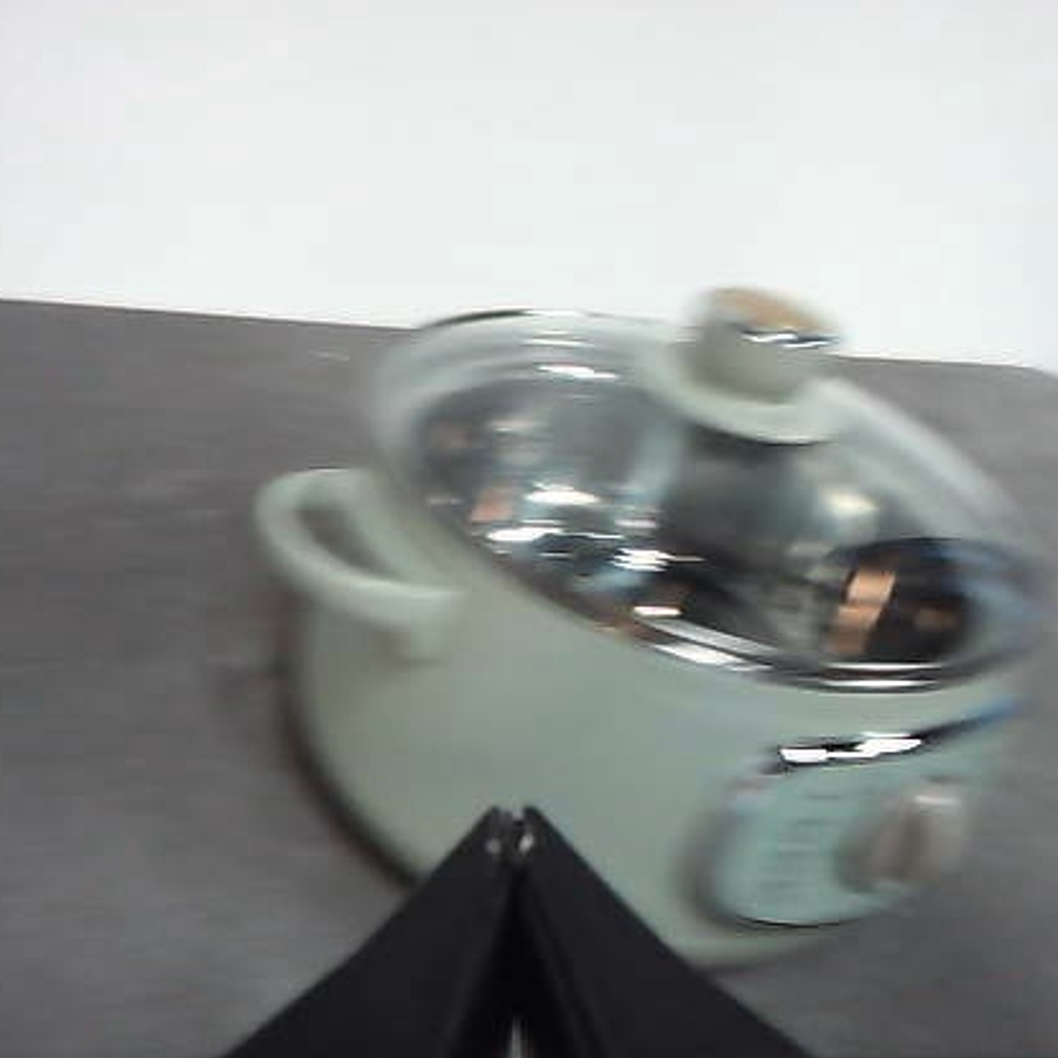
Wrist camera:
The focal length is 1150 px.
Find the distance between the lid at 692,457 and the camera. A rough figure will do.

0.39 metres

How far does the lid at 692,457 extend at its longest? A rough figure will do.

0.23 metres

